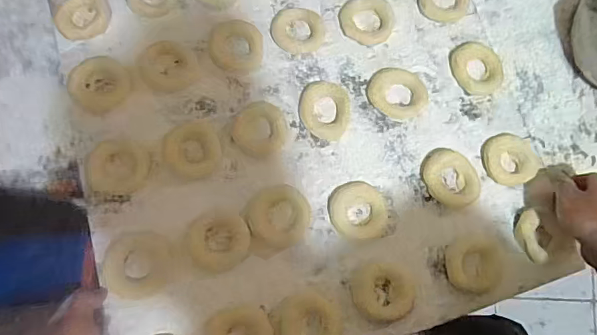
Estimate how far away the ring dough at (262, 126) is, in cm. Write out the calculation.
Edges: (262, 101), (262, 158)
Actual size ≈ 7.3 cm
Apparent size = 158 - 101 = 57 px
Focal length ≈ 450 px
Depth = focal length * actual size / apparent size = 450 * 7.3 / 57 = 57.6 cm
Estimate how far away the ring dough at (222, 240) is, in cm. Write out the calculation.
Edges: (186, 242), (251, 242)
Actual size ≈ 7.5 cm
Apparent size = 251 - 186 = 65 px
Depth = focal length * actual size / apparent size = 450 * 7.5 / 65 = 51.9 cm
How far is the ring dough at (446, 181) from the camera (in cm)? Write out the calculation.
Edges: (421, 178), (479, 178)
Actual size ≈ 7.4 cm
Apparent size = 479 - 421 = 58 px
Depth = focal length * actual size / apparent size = 450 * 7.4 / 58 = 57.4 cm
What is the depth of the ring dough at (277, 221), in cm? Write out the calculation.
Edges: (245, 217), (310, 217)
Actual size ≈ 7.8 cm
Apparent size = 310 - 245 = 65 px
Depth = focal length * actual size / apparent size = 450 * 7.8 / 65 = 54.0 cm
